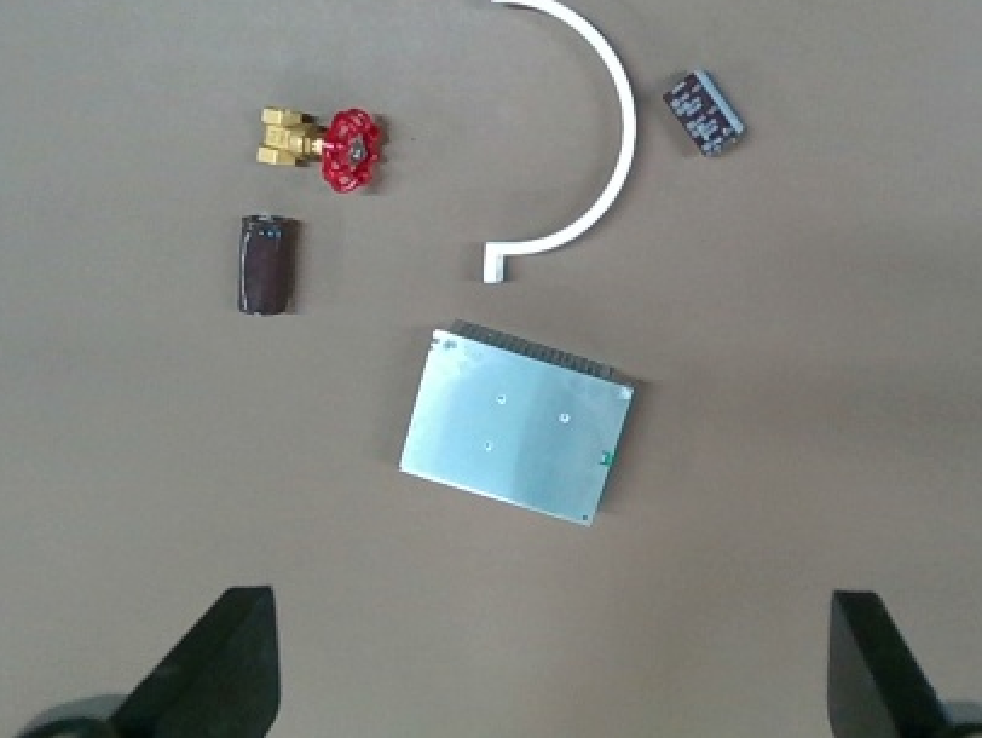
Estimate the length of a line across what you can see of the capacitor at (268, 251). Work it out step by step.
Actual span ≈ 6.4 cm
Edge pixels: (265, 314), (270, 215)
Span in the image = √((270 - 265)² + (314 - 215)²) = 99 px
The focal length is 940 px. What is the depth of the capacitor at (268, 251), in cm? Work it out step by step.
Distance = focal length · actual span / span in the image = 940 · 6.4 / 99 = 60.8 cm
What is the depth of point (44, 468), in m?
0.656
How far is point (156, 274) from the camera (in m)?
0.626
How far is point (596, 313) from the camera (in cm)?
61.9
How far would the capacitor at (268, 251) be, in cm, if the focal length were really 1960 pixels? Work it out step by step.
Distance = focal length · actual span / span in the image = 1960 · 6.4 / 99 = 126.7 cm
